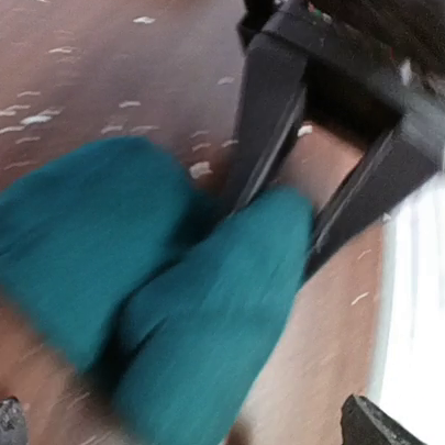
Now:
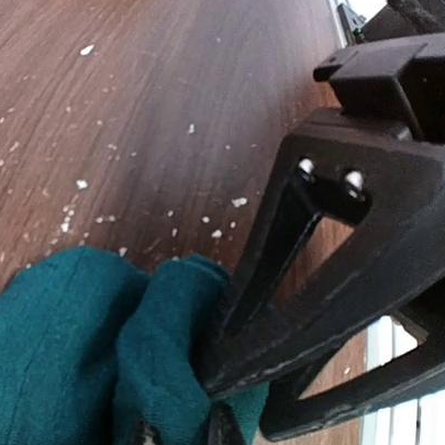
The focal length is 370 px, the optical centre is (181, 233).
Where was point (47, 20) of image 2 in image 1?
out of view
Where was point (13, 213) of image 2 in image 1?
[72, 116]
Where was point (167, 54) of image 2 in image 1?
[209, 29]
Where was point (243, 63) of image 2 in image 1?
hidden
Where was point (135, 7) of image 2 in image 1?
out of view
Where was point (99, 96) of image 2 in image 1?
[149, 50]
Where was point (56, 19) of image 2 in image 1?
out of view
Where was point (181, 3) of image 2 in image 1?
out of view
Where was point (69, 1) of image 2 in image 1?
out of view
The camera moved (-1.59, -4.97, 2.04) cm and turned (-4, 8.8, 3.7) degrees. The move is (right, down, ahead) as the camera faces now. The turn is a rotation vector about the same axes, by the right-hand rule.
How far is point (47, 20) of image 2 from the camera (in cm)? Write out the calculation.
In image 1: out of view, so can't triangulate
Depth ≈ 15.5 cm
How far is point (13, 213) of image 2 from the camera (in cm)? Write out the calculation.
In image 1: (72, 116)
Lens distortion: too large to triangulate
Depth ≈ 11.5 cm
